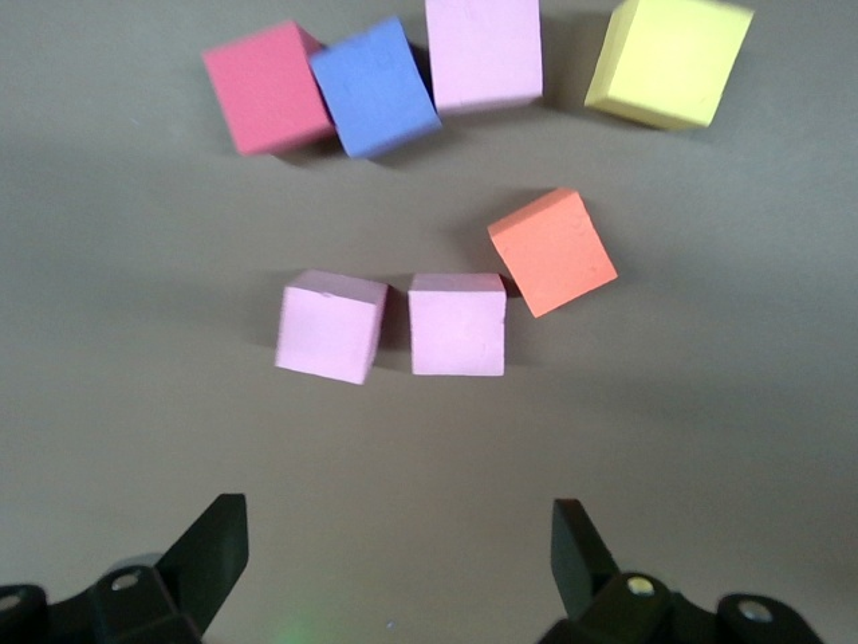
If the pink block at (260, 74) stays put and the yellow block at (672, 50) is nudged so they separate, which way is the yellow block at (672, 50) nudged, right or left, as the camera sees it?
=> Right
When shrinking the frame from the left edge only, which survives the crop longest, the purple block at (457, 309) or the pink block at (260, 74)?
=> The purple block
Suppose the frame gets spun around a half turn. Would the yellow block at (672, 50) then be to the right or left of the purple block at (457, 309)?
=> Left
